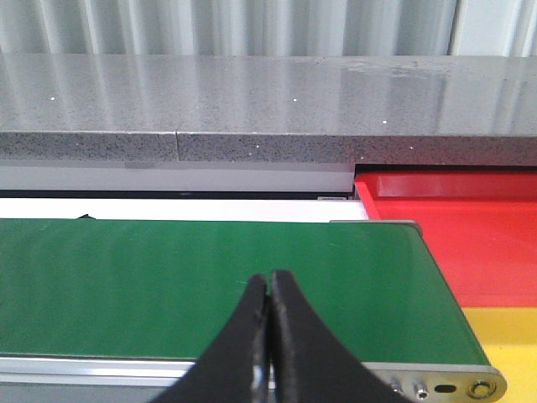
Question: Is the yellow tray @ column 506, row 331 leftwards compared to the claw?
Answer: no

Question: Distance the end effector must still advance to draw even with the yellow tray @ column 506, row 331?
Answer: roughly 17.0 cm

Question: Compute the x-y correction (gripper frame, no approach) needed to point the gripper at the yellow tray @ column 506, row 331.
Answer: 18.3 cm right; 14.5 cm down

